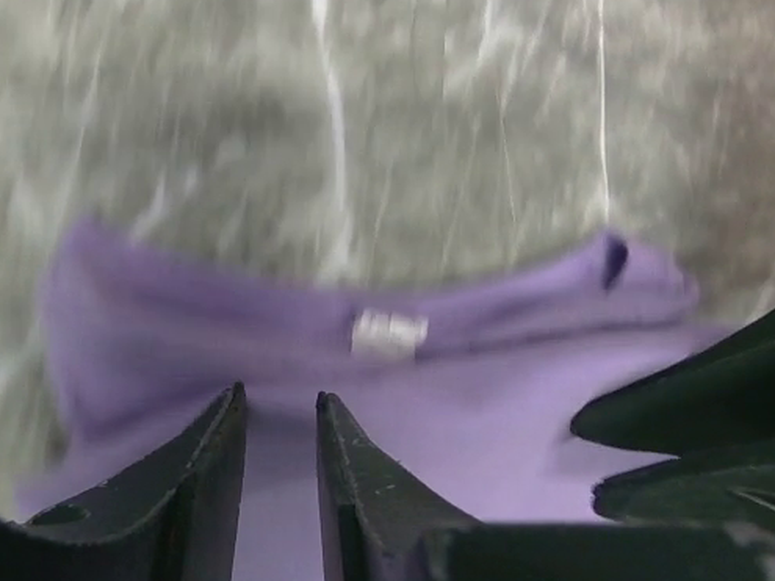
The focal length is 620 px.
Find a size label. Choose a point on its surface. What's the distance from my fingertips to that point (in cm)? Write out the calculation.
Where the fingertips would meet: at (280, 404), depth ≈ 14.9 cm
Size label: at (381, 334), depth ≈ 19.3 cm
Forward = object depth - fingertip depth = 19.3 - 14.9 = 4.4 cm
Right of the fingertips ≈ 3.0 cm
Down from the fingertips ≈ -1.7 cm
Distance = sqrt(forward^2 + right^2 + down^2) = sqrt(4.4^2 + 3.0^2 + (-1.7)^2) = 5.6 cm
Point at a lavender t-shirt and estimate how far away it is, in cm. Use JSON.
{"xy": [468, 378], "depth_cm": 20.3}
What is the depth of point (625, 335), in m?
0.225
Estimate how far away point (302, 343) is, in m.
0.184
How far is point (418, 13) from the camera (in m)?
0.181
